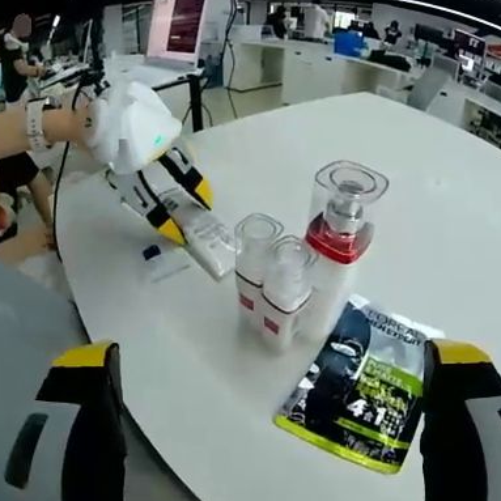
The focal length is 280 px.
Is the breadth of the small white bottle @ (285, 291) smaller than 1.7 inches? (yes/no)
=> yes
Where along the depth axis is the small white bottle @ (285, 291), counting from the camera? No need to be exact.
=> It's roughly 17 centimetres from the lens.
